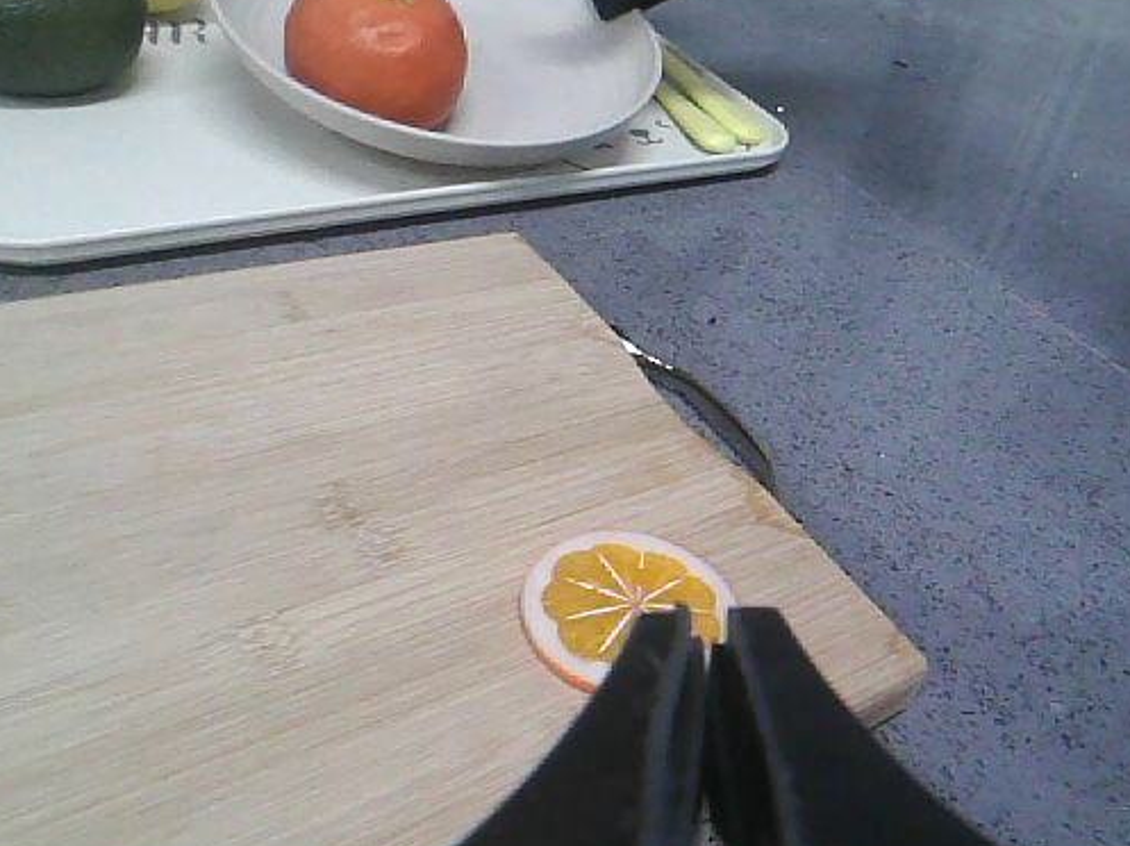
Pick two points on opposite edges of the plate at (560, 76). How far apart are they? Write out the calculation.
Actual size ≈ 20.1 cm
Edges: (235, 48), (658, 48)
Size in pixels = 658 - 235 = 423 px
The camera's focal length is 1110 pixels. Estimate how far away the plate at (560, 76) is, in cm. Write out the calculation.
Depth = focal length * actual size / size in pixels = 1110 * 20.1 / 423 = 52.7 cm
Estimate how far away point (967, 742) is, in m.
0.307
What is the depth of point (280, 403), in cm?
33.7
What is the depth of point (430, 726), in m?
0.264
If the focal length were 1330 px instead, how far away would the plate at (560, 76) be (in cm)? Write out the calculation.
Depth = focal length * actual size / size in pixels = 1330 * 20.1 / 423 = 63.2 cm
